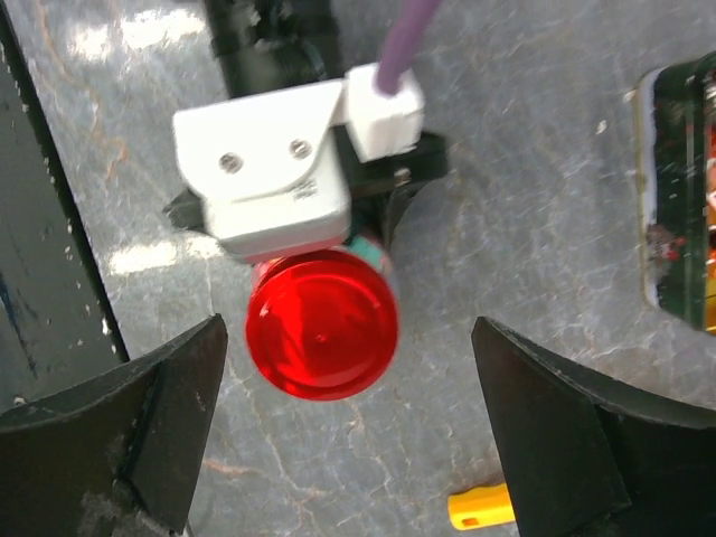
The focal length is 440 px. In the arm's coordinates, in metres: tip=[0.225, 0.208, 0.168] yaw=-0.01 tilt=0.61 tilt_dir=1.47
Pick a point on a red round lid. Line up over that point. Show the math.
Red round lid: pixel (321, 319)
Going straight down, the gripper lands at: (346, 307)
Gap right in the picture: about -0.010 m
Gap up in the picture: about -0.005 m
Picture right, in the arm's axes = (cos(yaw), sin(yaw)) = (cos(-0.01), sin(-0.01)) = (1.000, -0.010)
Picture up, in the arm's axes = (-sin(yaw), cos(yaw)) = (0.010, 1.000)
Move = gap right * picture right + gap up * picture up = -0.010 * (1.000, -0.010) + (-0.005) * (0.010, 1.000) = (-0.010, -0.005) m
New position = tip + move = (0.225, 0.208) + (-0.010, -0.005) = (0.215, 0.203) m
Length of the move = sqrt((-0.010)^2 + (-0.005)^2) = 0.011 m
Lined up already (within 0.02 m)? 0.011 < 0.02, so yes
